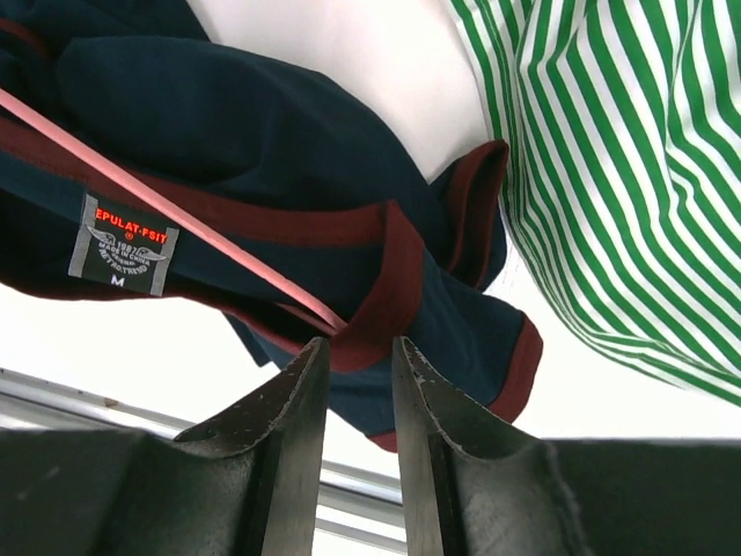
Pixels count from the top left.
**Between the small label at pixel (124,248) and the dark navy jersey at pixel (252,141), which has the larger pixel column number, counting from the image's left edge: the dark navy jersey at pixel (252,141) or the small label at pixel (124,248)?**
the dark navy jersey

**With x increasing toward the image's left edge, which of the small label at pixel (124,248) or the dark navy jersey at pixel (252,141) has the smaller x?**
the dark navy jersey

